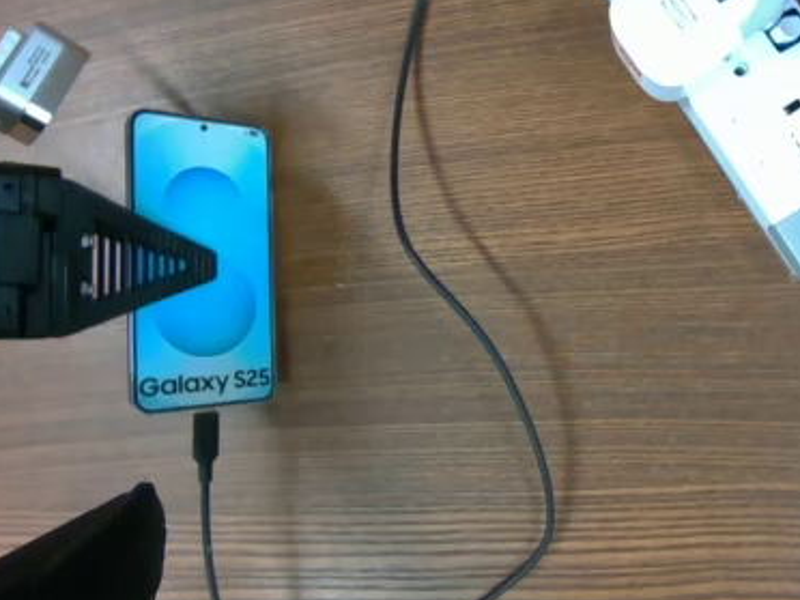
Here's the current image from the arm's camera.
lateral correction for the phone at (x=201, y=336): Left.
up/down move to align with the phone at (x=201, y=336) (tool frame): Down: 10cm.
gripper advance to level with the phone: 23cm.
